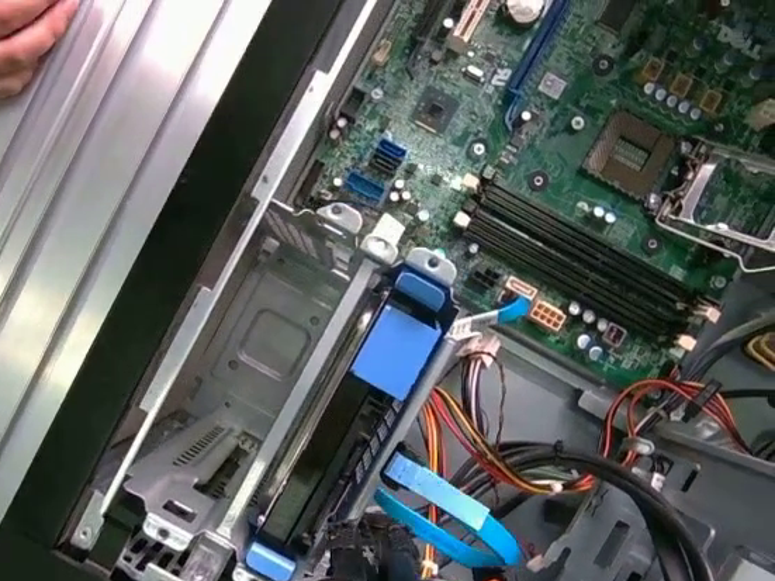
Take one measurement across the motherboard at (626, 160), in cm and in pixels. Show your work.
Real span: about 24.6 cm
Endpoints: (384, 30), (765, 236)
Apparent span = sqrt((765 - 384)^2 + (236 - 30)^2) = 433 px
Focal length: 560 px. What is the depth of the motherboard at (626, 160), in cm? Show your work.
Depth = focal length * real span / apparent span = 560 * 24.6 / 433 = 31.8 cm
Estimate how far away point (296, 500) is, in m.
0.194
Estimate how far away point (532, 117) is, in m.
0.320
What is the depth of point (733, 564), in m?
0.183
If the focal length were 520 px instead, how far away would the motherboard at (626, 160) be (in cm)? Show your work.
Depth = focal length * real span / apparent span = 520 * 24.6 / 433 = 29.5 cm
